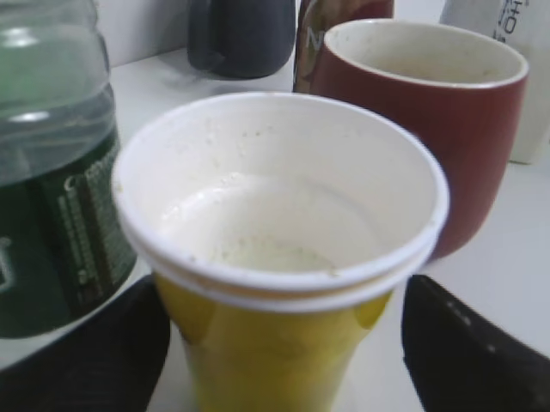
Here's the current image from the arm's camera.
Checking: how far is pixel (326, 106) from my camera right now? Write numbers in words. Four inches
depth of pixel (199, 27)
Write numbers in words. Twelve inches
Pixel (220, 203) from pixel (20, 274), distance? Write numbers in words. Two inches
